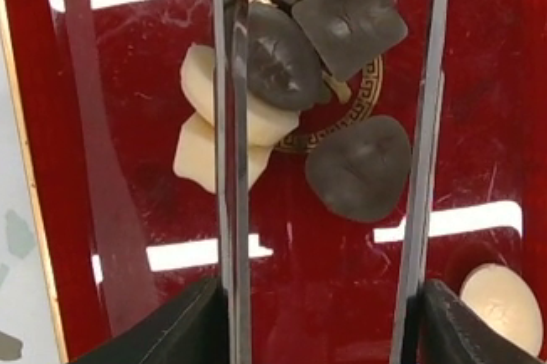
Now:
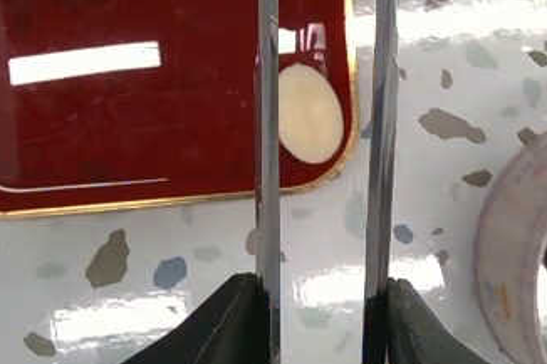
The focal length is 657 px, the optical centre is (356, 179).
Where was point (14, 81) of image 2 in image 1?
[154, 268]
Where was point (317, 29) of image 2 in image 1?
[513, 210]
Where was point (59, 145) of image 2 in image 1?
hidden
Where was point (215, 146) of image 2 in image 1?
[386, 339]
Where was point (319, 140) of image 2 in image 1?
hidden
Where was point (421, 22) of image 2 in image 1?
out of view
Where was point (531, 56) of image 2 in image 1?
out of view
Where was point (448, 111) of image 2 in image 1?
out of view
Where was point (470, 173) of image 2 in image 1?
out of view
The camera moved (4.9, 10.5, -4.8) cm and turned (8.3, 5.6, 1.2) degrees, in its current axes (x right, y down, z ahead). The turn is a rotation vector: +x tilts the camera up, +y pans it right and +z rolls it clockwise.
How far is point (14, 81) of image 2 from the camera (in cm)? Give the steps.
Match in image 1: (154, 268)
Lens distortion: small
Without the rotation = (154, 268) rotated by (-8.3, -5.6, -1.2) degrees = (76, 378)
Disparity in y = 378 - 81 = 297 px
Pixels from centre = 378 - 179 = 199 px
Depth = (focal length × move down - pixels from centre × move ahead) / disparity = (657 × 10.5 - 199 × (-4.8)) / 297 = (6898.5 - (-955.2)) / 297 = 7853.7 / 297 = 26.4 cm
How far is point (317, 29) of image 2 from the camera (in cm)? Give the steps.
Match in image 1: (513, 210)
Lens distortion: small
Without the rotation = (513, 210) rotated by (-8.3, -5.6, -1.2) degrees = (450, 303)
Disparity in y = 303 - 29 = 274 px
Pixels from centre = 303 - 179 = 124 px
Depth = (focal length × move down - pixels from centre × move ahead) / disparity = (657 × 10.5 - 124 × (-4.8)) / 274 = (6898.5 - (-595.2)) / 274 = 7493.7 / 274 = 27.3 cm
